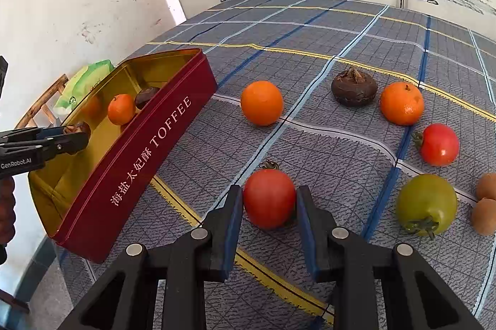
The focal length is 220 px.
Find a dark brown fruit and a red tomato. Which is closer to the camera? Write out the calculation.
Dark brown fruit: pixel (354, 87), depth ≈ 17.1 cm
Red tomato: pixel (269, 192), depth ≈ 11.2 cm
Compare the depths: 11.2 < 17.1
Closer to the camera: red tomato
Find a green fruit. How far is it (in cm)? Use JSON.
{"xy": [425, 206], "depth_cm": 8.6}
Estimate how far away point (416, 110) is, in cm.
14.2
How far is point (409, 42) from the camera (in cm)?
25.4
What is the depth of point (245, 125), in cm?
19.3
